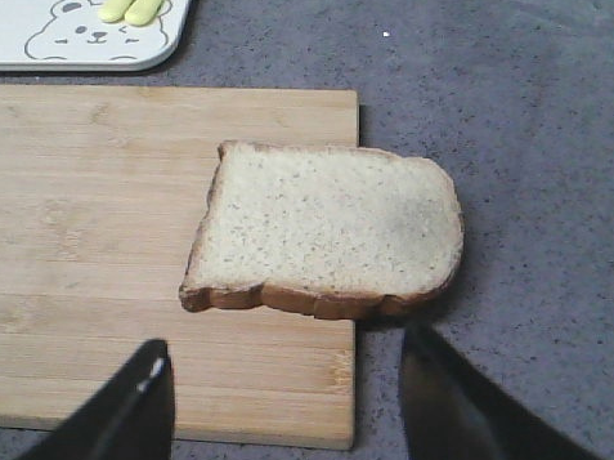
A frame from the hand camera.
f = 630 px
Measured from the fingertips, the plain bread slice at x=325, y=230 is 21.9 centimetres away.
